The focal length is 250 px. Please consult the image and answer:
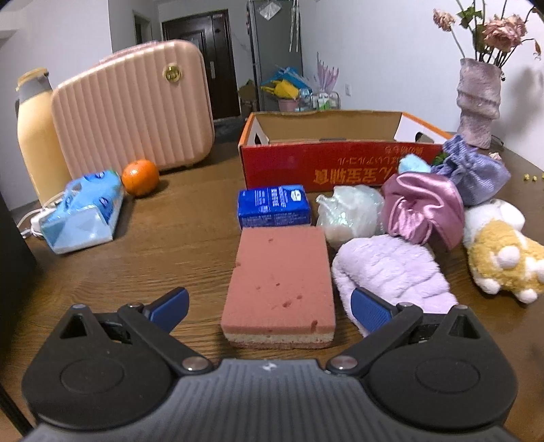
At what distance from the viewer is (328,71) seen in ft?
6.007

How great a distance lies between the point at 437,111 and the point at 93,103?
117.1 cm

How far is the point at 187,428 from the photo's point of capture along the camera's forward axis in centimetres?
3.7

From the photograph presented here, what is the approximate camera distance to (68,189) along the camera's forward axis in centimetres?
28.0

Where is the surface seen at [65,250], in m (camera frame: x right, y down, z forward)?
(-0.270, 0.030, 0.253)

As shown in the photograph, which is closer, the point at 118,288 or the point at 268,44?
the point at 118,288

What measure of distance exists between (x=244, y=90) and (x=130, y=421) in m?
4.369

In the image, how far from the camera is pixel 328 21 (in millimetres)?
1540

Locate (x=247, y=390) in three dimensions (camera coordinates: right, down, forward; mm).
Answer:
(-5, 38, 50)

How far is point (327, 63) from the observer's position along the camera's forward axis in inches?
71.84

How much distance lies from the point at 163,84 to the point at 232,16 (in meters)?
4.409

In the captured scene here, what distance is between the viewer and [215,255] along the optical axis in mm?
241

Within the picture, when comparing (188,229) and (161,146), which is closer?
(188,229)

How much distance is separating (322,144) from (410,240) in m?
0.167

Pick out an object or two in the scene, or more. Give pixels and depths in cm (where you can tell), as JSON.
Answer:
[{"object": "tissue pack", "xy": [85, 211], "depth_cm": 24.2}, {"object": "pink case", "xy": [136, 109], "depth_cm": 34.3}, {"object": "clear plastic bag", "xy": [350, 211]}, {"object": "yellow-white plush", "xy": [503, 252]}, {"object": "blue carton", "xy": [274, 206], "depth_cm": 25.5}, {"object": "purple pouch", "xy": [476, 173], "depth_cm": 17.5}]

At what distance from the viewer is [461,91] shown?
0.445 metres

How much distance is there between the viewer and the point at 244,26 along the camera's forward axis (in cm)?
332.9

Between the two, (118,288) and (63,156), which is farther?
(63,156)
